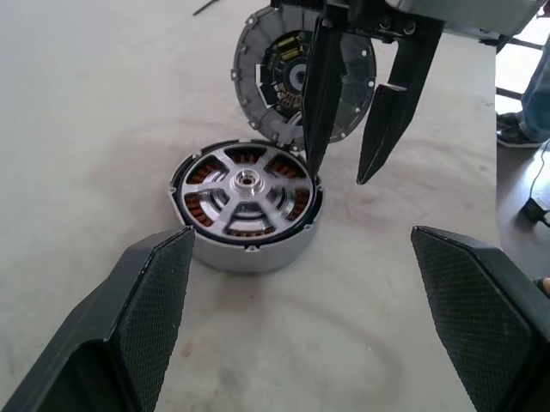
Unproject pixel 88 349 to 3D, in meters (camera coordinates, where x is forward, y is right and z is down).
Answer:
(0.056, -0.031, 0.024)

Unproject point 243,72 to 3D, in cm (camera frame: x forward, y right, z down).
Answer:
(19.9, -1.9, -8.1)

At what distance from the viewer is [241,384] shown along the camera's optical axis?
15.7 centimetres

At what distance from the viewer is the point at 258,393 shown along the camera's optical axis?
155 millimetres

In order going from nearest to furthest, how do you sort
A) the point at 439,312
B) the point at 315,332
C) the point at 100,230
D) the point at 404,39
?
1. the point at 439,312
2. the point at 404,39
3. the point at 315,332
4. the point at 100,230

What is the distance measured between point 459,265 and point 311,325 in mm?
114

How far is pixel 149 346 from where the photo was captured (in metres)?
0.069

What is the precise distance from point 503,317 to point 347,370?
0.116 m

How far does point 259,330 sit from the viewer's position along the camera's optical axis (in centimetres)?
17.4

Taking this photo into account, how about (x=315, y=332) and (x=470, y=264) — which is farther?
(x=315, y=332)

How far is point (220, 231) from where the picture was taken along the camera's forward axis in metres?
0.184

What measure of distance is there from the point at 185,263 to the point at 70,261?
137 millimetres

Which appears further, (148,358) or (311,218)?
(311,218)

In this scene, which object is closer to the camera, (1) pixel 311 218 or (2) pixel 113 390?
(2) pixel 113 390

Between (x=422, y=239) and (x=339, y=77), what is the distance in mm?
94

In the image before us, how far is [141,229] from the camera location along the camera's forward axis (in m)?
0.213

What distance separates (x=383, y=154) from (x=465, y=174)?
0.150 meters

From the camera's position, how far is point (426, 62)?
14.9 cm

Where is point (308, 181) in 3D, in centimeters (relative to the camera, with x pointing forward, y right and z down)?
(20.5, 1.9, -1.6)

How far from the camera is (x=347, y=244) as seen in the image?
21.7 centimetres

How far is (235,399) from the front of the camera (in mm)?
152

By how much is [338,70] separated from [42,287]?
7.55 inches

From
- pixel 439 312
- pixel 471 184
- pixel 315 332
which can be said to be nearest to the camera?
pixel 439 312
